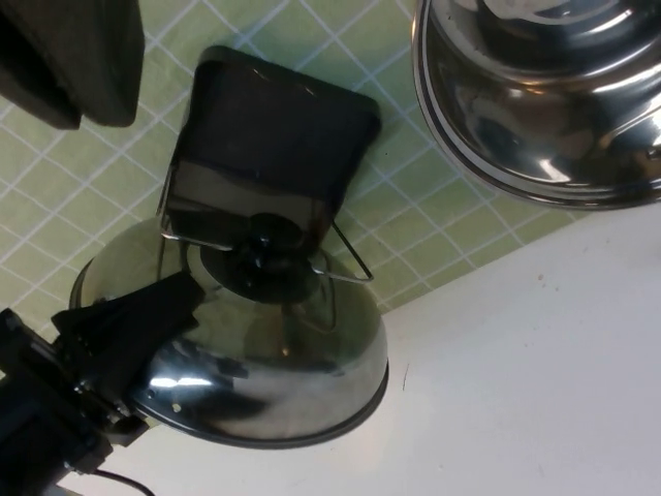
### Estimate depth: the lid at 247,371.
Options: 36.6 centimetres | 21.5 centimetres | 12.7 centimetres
36.6 centimetres

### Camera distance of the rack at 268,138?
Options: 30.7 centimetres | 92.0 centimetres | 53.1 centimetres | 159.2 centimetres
53.1 centimetres

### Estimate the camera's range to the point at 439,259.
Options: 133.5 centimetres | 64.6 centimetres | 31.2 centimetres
64.6 centimetres

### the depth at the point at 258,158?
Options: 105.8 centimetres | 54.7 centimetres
54.7 centimetres

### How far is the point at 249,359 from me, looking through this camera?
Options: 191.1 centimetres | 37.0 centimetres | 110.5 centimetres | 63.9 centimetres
37.0 centimetres

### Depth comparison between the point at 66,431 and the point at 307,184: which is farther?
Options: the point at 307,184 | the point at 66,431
the point at 307,184

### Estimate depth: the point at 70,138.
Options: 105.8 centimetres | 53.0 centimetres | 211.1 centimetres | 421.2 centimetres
53.0 centimetres

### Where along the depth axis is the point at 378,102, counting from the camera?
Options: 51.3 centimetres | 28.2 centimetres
51.3 centimetres

